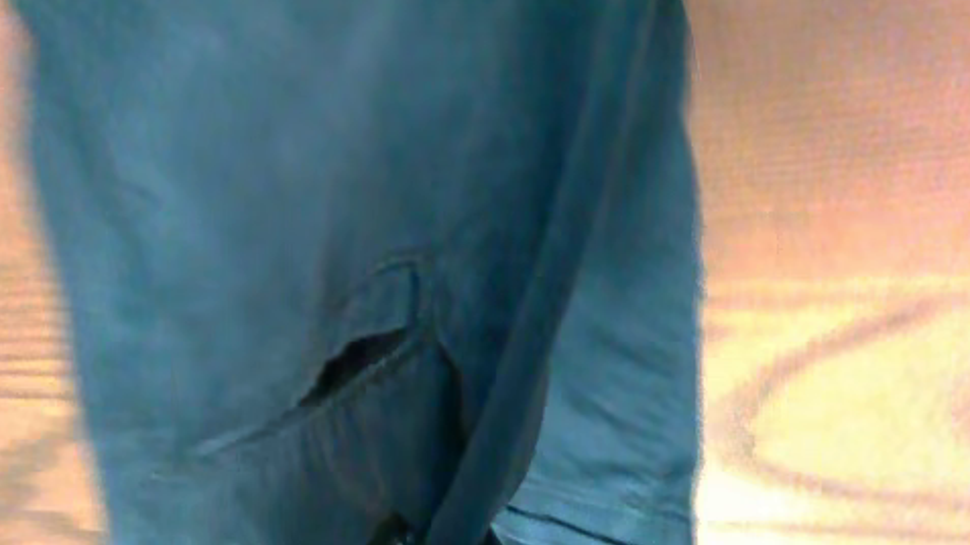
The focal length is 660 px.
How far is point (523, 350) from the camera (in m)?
0.256
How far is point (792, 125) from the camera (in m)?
0.254
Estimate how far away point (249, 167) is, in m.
0.270
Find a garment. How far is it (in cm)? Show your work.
Pixel: (330, 123)
Endpoints: (69, 319), (701, 281)
Size in the image = √((701 - 69)² + (319 - 281)²) = 633 px
Actual size ≈ 25.9 cm
Distance from the camera = focal length × actual size / size in the image = 660 × 25.9 / 633 = 27.0 cm
